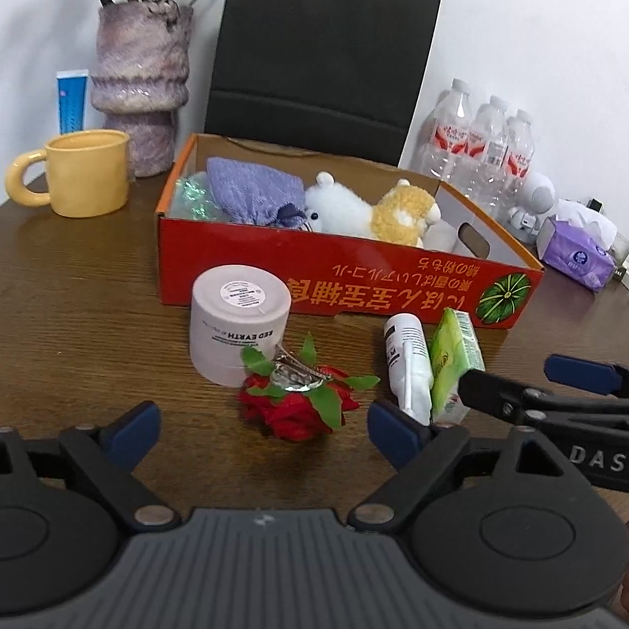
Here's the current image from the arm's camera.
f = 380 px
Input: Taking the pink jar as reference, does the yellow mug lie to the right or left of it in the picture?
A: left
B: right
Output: A
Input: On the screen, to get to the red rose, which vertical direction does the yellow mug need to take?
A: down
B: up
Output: A
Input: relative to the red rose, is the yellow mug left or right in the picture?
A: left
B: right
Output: A
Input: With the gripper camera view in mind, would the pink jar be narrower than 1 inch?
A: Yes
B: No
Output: B
